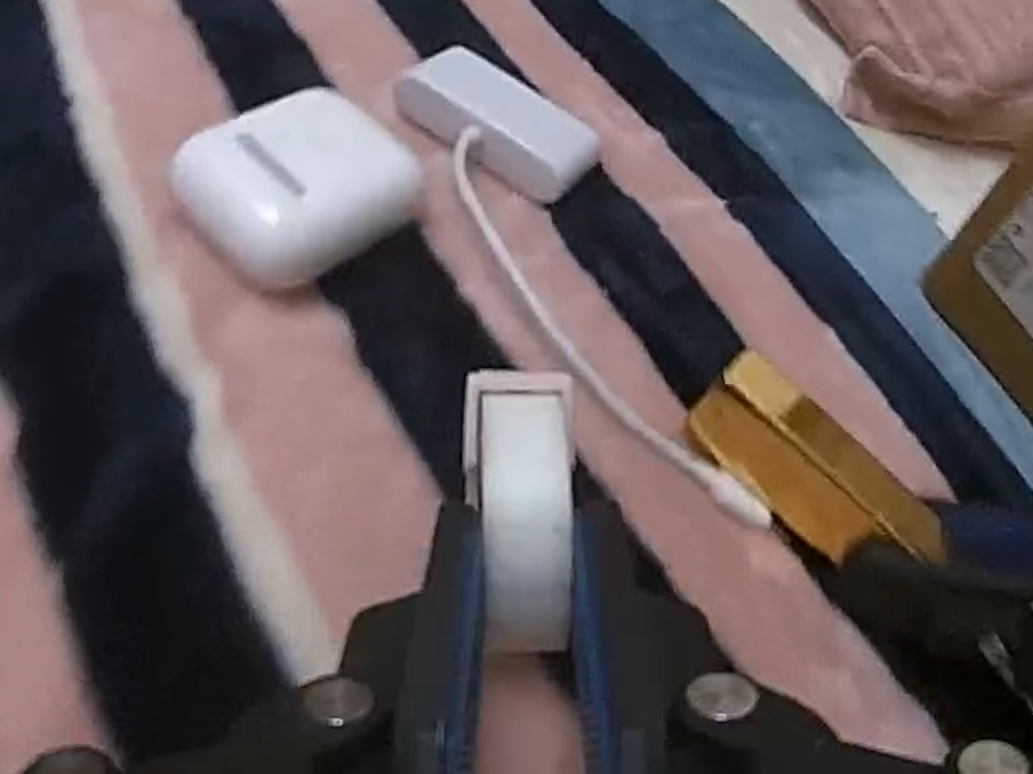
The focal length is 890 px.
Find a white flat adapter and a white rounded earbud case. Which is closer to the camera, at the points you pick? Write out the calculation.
White flat adapter: at (499, 113), depth ≈ 22.7 cm
White rounded earbud case: at (296, 185), depth ≈ 17.8 cm
Comparison: 17.8 < 22.7
Closer: white rounded earbud case
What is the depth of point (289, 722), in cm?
7.5
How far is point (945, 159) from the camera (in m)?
0.34
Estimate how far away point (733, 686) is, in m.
0.08
